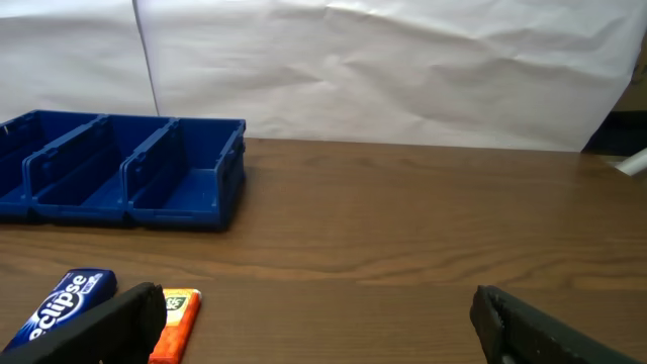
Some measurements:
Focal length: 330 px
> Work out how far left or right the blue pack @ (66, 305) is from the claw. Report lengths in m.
0.196 metres to the left.
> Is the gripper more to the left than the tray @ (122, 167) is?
Nope.
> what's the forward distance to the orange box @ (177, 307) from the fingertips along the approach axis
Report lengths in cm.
8.7 centimetres.
